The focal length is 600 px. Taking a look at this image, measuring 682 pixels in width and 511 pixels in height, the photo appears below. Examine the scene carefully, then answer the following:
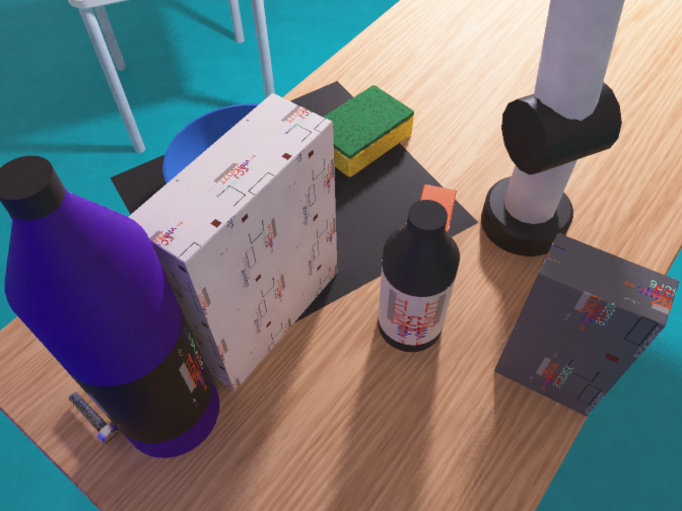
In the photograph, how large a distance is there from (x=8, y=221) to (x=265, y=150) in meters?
1.32

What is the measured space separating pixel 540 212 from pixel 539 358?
0.543ft

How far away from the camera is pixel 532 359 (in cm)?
52.0

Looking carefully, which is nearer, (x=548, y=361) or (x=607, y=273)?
(x=607, y=273)

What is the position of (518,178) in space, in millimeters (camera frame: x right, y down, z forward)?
(173, -75, 597)

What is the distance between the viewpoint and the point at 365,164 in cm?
71.9

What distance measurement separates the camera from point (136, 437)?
1.587 ft

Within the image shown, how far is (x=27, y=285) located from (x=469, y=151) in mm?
544

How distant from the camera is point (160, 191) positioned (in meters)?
0.42

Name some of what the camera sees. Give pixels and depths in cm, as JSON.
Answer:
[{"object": "bottle", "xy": [417, 279], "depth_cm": 48.4}, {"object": "box", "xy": [585, 323], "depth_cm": 44.9}, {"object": "bolt", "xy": [94, 419], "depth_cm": 53.1}]

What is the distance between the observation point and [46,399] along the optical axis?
0.56 meters

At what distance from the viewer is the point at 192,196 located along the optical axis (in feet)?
1.38

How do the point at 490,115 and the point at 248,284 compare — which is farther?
the point at 490,115

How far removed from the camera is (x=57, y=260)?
31.6cm

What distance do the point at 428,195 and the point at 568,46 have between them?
0.606 feet

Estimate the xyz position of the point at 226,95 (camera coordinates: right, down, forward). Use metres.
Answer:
(-0.337, -0.471, 1.773)

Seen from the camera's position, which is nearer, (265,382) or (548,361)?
(548,361)

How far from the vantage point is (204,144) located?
28.23 inches
